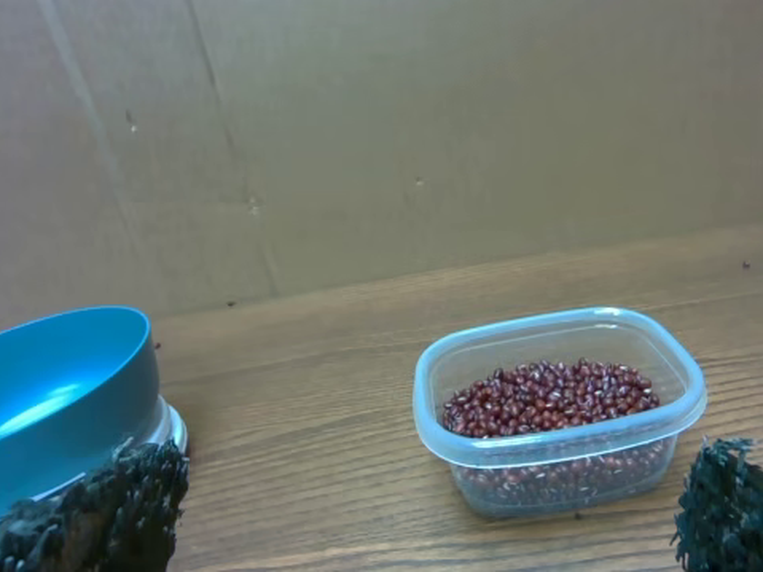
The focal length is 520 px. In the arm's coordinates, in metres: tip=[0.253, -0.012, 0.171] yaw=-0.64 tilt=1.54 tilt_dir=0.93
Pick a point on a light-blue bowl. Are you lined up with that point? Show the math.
Light-blue bowl: at (46, 391)
Spot straight below the gripper: below the image
Offset right in the image ≈ -0.330 m
Offset up in the image ≈ 0.249 m
Image right, in the arm's axes = (cos(yaw), sin(yaw)) = (cos(-0.64), sin(-0.64)) = (0.802, -0.597)
Image up, in the arm's axes = (-sin(yaw), cos(yaw)) = (0.597, 0.802)
Move = offset right * image right + offset up * image up = -0.330 * (0.802, -0.597) + 0.249 * (0.597, 0.802) = (-0.116, 0.397) m
Target = tip + move = (0.253, -0.012) + (-0.116, 0.397) = (0.137, 0.385) m
Length of the move = sqrt((-0.116)^2 + 0.397^2) = 0.414 m
Lined up (within 0.02 m)? 0.414 >= 0.02, so no
